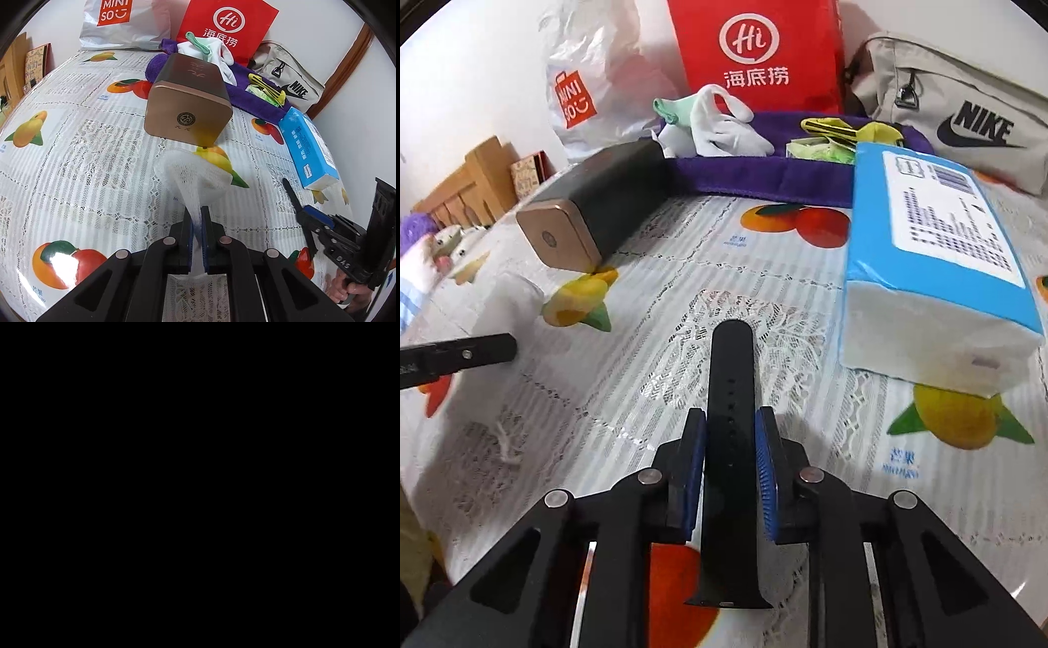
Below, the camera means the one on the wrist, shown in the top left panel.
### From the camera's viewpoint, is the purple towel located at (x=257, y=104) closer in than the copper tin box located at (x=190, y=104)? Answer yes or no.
No.

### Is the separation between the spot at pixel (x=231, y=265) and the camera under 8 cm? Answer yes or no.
Yes.

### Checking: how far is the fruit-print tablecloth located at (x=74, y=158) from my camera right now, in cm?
11 cm.

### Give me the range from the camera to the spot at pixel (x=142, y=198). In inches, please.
5 in.

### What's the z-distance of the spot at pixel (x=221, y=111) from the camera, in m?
0.13 m.

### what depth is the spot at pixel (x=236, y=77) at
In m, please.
0.35 m.

